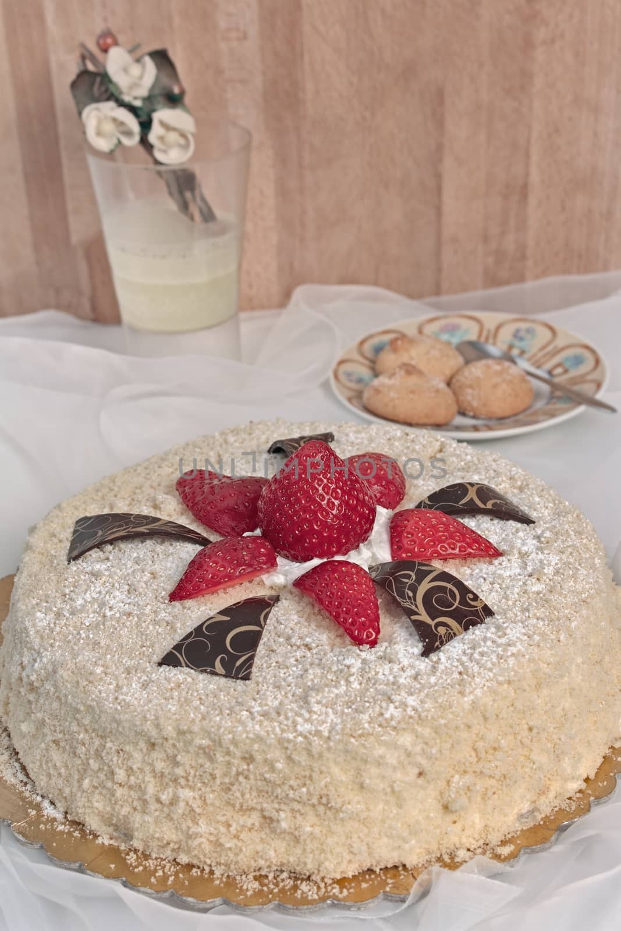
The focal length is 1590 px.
The object referred to as the cookie at pixel (420,356) is roughly 49 mm long.
In real life, the decorative ceramic plate is about 160 mm long.
In reality, the flower arrangement in glass is 87 mm wide.
The span of the red strawberry at pixel (316,505) from edge to edge is 48 mm.
End to end, the chocolate shard with gold swirl pattern at pixel (125,530) spans about 60 mm.
